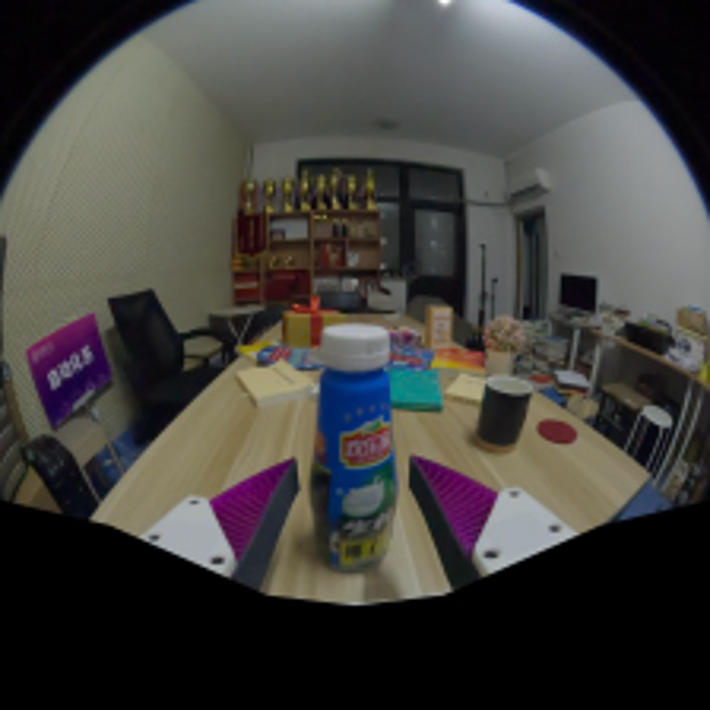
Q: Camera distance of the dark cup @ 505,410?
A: 377 mm
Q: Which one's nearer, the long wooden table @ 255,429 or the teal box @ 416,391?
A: The long wooden table
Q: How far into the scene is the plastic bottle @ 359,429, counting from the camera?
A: 167 mm
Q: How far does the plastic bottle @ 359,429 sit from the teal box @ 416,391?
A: 452 mm
